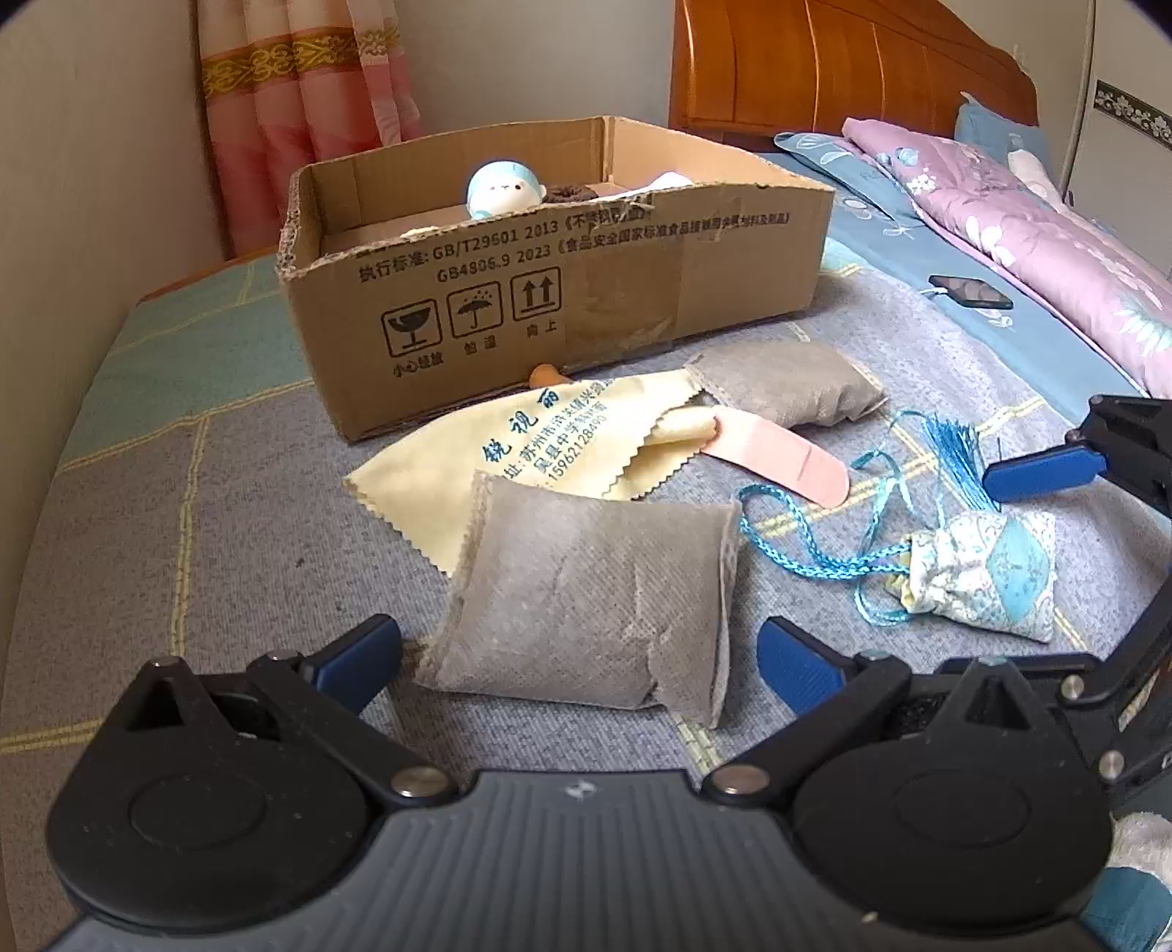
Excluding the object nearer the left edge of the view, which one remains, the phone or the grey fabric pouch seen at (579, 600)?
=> the phone
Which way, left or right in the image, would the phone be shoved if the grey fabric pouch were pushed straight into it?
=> right
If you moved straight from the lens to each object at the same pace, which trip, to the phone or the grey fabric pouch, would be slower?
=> the phone
